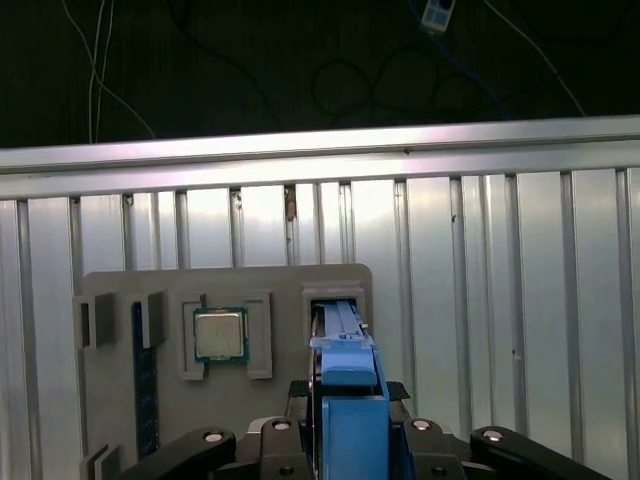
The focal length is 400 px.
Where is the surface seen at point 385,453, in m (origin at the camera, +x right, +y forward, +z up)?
(0.021, 0.120, -0.063)

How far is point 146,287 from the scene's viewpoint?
0.280 m

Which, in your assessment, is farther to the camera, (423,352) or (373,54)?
(373,54)

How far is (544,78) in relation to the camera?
1.091 meters

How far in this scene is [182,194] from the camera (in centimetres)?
29.3

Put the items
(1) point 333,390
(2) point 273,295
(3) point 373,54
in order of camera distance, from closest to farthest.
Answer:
(1) point 333,390, (2) point 273,295, (3) point 373,54

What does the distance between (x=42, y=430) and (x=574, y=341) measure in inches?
15.56

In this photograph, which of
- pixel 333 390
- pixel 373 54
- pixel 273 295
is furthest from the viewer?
pixel 373 54

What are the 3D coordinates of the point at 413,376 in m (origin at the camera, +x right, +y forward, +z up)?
(0.069, 0.287, -0.095)

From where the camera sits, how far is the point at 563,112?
1091mm

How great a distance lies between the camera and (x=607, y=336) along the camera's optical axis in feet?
0.929

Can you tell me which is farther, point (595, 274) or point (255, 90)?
point (255, 90)

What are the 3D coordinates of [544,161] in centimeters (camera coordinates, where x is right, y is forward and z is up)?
(16.3, 28.3, 6.1)

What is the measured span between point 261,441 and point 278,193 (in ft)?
0.670

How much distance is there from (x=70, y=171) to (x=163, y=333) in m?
0.139

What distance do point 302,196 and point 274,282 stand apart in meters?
0.065

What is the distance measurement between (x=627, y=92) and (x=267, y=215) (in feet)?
4.154

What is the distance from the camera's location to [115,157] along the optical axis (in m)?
0.287

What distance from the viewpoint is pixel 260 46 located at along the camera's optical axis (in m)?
1.111

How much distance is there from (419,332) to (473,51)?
1.071 metres

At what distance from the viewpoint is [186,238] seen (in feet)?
0.956

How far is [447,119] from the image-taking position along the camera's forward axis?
109.7 centimetres

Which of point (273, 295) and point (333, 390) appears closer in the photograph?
point (333, 390)
